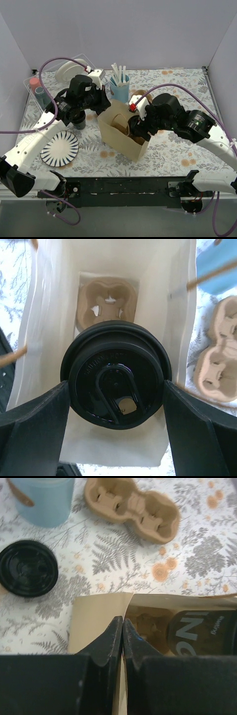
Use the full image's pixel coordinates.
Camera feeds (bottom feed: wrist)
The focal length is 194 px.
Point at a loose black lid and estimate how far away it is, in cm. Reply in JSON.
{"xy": [26, 568], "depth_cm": 31.0}
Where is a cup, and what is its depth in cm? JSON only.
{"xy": [216, 633], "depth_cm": 20.2}
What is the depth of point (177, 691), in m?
0.030
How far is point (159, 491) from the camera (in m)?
0.493
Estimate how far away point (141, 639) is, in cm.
9.8
